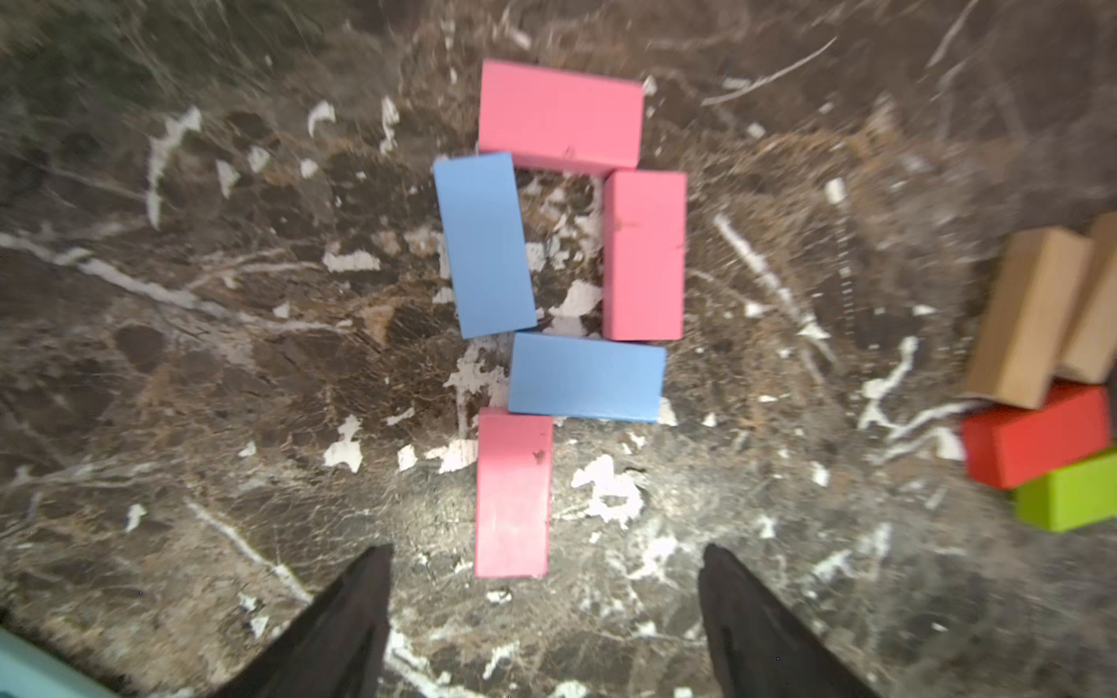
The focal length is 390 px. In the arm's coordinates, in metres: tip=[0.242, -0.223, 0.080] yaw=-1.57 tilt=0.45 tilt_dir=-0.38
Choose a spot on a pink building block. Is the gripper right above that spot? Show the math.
Pink building block: at (513, 437)
Spot straight below the gripper: (520, 478)
Error right in the picture ≈ -0.003 m
Error up in the picture ≈ 0.015 m
Picture right, in the arm's axes = (cos(yaw), sin(yaw)) = (cos(-1.57), sin(-1.57)) = (0.001, -1.000)
Picture up, in the arm's axes = (-sin(yaw), cos(yaw)) = (1.000, 0.001)
Move = error right × picture right + error up × picture up = -0.003 × (0.001, -1.000) + 0.015 × (1.000, 0.001) = (0.015, 0.003) m
Target = tip + move = (0.242, -0.223) + (0.015, 0.003) = (0.257, -0.220) m
Distance to move = √(0.015² + 0.003²) = 0.015 m
Lined up (within 0.02 m)? 0.015 < 0.02, so yes
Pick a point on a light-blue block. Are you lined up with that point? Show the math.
Light-blue block: at (475, 182)
Spot straight below the gripper: (520, 478)
Error right in the picture ≈ -0.017 m
Error up in the picture ≈ 0.103 m
Picture right, in the arm's axes = (cos(yaw), sin(yaw)) = (cos(-1.57), sin(-1.57)) = (0.001, -1.000)
Picture up, in the arm's axes = (-sin(yaw), cos(yaw)) = (1.000, 0.001)
Move = error right × picture right + error up × picture up = -0.017 × (0.001, -1.000) + 0.103 × (1.000, 0.001) = (0.103, 0.017) m
Target = tip + move = (0.242, -0.223) + (0.103, 0.017) = (0.345, -0.206) m
Distance to move = √(0.103² + 0.017²) = 0.104 m
Lined up (within 0.02 m)? 0.104 ≥ 0.02, so no
